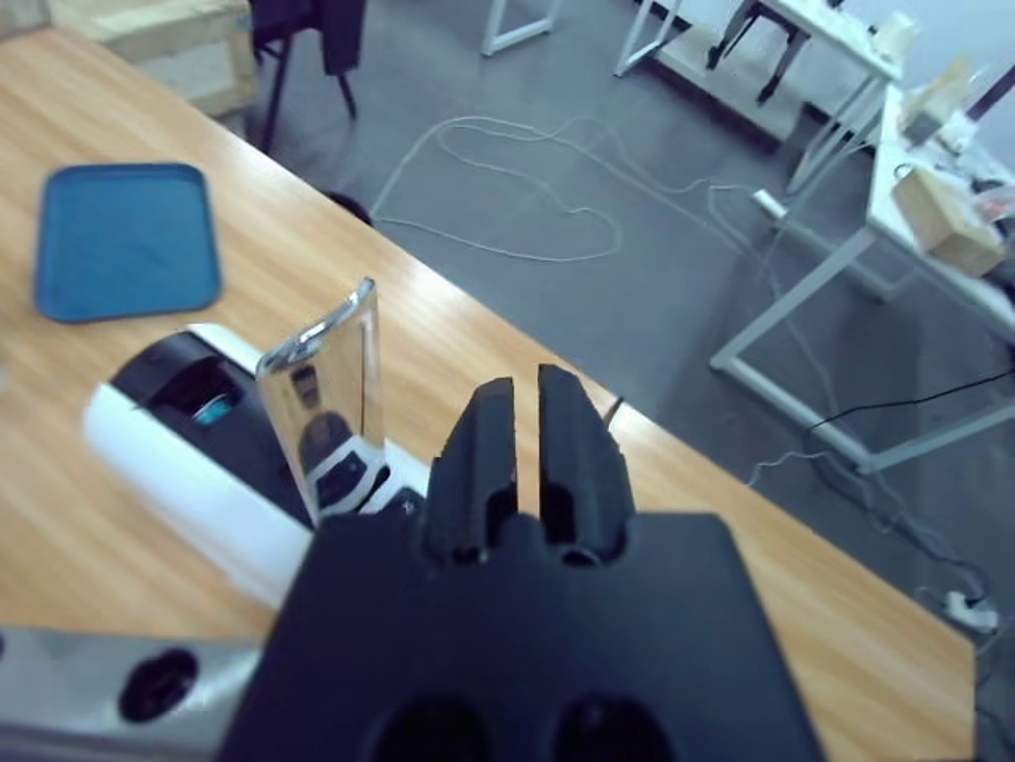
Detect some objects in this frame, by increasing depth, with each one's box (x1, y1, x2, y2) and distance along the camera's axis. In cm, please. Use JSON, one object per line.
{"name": "blue tray", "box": [35, 164, 222, 322], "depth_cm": 53.2}
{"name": "wooden crate", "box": [49, 0, 257, 117], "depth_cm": 93.4}
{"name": "cardboard box", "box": [893, 168, 1005, 276], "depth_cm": 114.7}
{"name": "white table", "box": [710, 86, 1015, 473], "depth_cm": 119.9}
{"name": "white power strip", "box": [942, 591, 999, 635], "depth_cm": 156.7}
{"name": "white table", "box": [615, 0, 902, 194], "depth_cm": 228.5}
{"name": "white table", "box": [482, 0, 563, 57], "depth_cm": 252.8}
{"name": "white power strip", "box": [752, 189, 788, 221], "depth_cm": 256.2}

